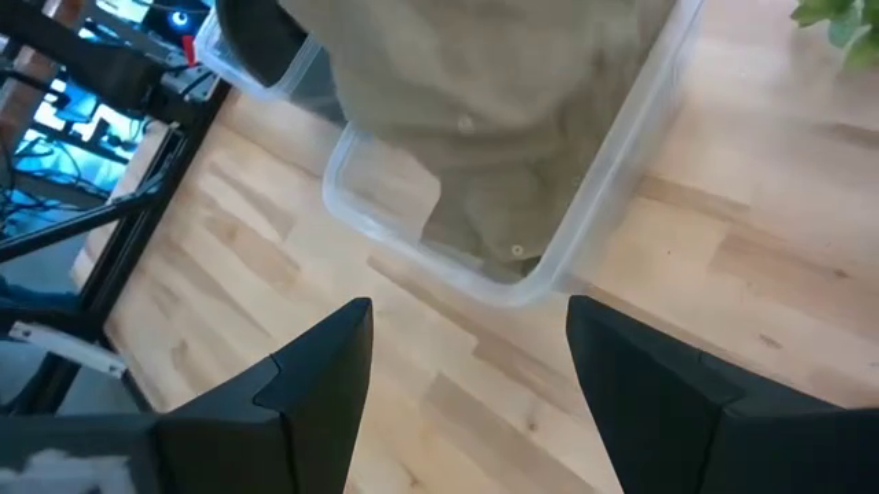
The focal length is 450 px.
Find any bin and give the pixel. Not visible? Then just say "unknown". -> [411, 206]
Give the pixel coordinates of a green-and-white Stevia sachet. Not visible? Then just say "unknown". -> unknown
